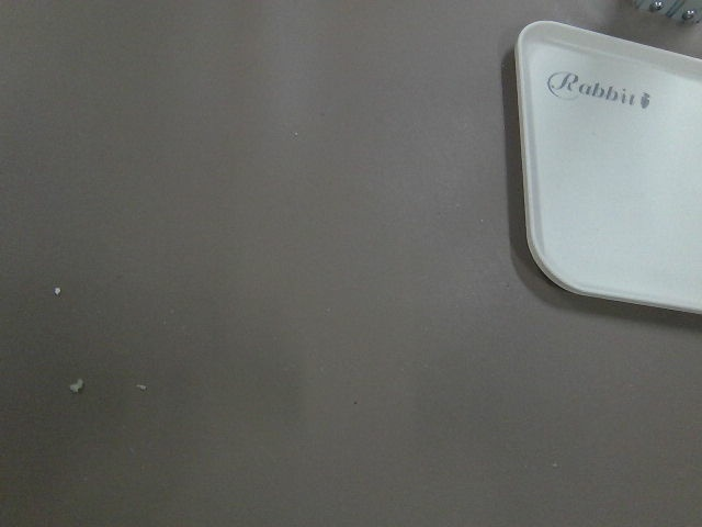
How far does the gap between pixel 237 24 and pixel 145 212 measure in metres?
0.151

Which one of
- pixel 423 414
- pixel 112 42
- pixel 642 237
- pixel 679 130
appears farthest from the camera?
pixel 679 130

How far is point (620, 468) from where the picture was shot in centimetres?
27.5

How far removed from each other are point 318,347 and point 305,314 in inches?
0.75

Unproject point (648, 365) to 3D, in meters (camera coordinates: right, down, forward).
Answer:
(0.177, 0.059, 0.303)

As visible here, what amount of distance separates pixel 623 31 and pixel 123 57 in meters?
0.389

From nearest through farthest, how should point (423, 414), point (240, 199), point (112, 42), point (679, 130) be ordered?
point (423, 414) < point (240, 199) < point (112, 42) < point (679, 130)

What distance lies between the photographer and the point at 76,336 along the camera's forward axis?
24.4 centimetres

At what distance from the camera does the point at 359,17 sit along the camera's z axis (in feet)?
1.200

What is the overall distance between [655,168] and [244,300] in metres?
0.305

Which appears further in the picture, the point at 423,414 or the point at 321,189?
the point at 321,189

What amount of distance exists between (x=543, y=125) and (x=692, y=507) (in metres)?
0.250

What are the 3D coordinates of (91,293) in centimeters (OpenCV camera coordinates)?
(-12.9, 1.3, 25.3)

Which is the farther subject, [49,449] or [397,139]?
[397,139]

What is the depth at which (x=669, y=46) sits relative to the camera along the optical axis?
42.8cm

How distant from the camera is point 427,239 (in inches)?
12.03

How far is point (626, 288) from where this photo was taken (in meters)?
0.319

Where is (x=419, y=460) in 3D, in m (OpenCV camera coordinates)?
(0.034, 0.097, 0.255)

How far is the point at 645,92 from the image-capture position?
39.6 centimetres

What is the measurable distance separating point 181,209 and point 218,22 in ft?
0.465

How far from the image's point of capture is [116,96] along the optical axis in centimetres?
30.0

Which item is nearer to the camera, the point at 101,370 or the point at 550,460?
the point at 101,370

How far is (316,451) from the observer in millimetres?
246
